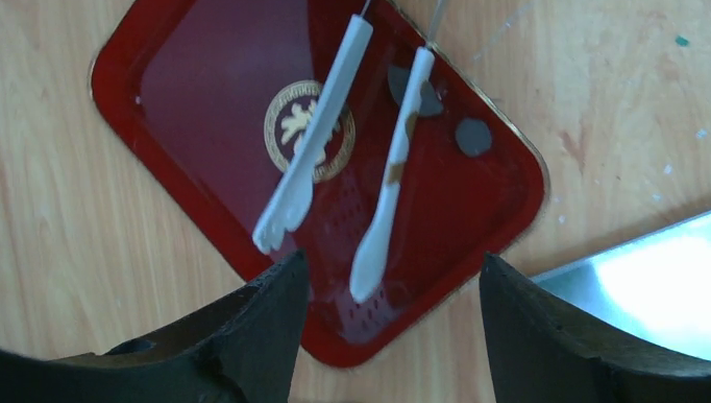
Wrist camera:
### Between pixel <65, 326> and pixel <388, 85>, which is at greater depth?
Pixel <65, 326>

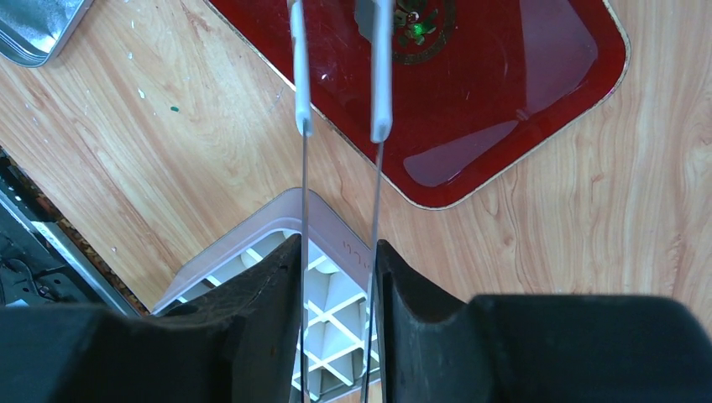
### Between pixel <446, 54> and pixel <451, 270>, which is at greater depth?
Pixel <451, 270>

